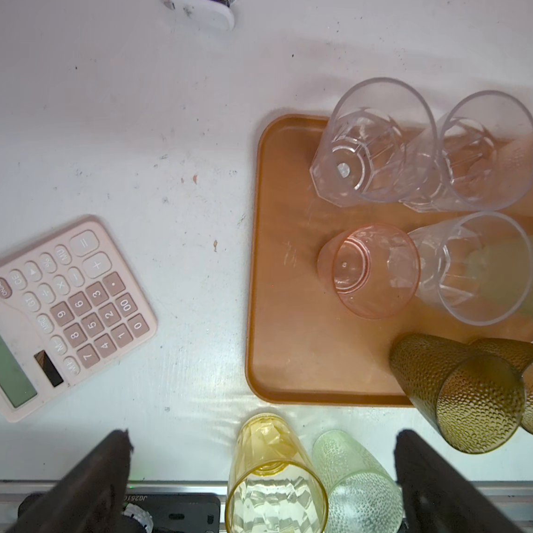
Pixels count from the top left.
### What is the projected distance from the fingertips to the tray at column 286, row 338 along the approach direction in cm? Return JSON.
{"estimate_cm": 20.1}

### what's the side-to-side gap from the fingers to the tray at column 286, row 338
I need it in cm. Return JSON. Count right as positive.
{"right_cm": 3.1}

